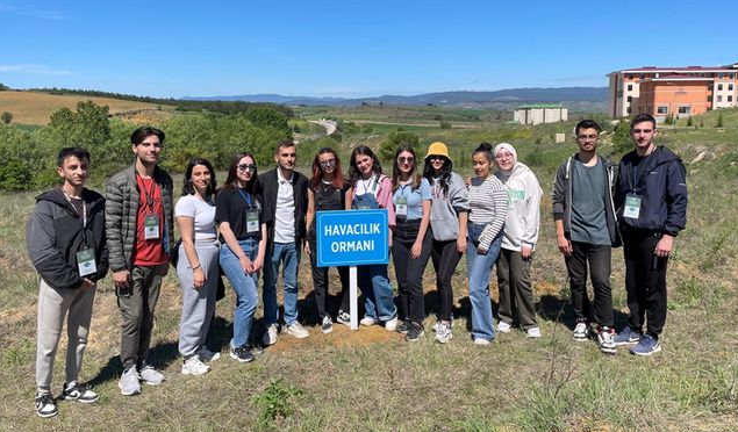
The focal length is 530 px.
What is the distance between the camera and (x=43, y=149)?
149 feet

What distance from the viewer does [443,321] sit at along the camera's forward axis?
5.37m

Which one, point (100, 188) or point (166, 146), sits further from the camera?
point (166, 146)

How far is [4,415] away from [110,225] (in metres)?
1.76

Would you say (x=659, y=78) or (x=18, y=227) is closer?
(x=18, y=227)

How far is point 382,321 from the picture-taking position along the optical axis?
575 cm

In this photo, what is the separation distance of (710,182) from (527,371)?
42.2ft

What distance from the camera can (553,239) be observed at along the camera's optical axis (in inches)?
348

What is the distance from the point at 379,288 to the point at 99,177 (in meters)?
26.3

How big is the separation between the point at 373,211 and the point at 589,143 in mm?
2134

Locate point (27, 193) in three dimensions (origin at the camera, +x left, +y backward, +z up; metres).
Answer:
(14.13, -21.74, 0.94)

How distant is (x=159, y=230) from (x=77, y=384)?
1478 mm

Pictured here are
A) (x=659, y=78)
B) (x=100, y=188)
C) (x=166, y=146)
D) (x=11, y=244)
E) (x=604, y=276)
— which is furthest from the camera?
(x=659, y=78)

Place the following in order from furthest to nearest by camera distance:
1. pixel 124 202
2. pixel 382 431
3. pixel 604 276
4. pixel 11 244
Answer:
pixel 11 244 > pixel 604 276 > pixel 124 202 > pixel 382 431

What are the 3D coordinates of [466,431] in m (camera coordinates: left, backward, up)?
(-0.62, -3.33, -1.37)

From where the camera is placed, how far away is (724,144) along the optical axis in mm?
25719

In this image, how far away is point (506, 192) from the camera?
5.06m

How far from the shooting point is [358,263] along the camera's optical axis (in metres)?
5.46

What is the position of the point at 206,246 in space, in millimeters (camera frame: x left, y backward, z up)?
(1428, -4611, -271)

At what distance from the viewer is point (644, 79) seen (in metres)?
74.2

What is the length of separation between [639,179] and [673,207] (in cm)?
37

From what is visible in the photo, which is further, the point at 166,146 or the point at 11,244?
the point at 166,146

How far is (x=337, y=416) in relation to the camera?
151 inches
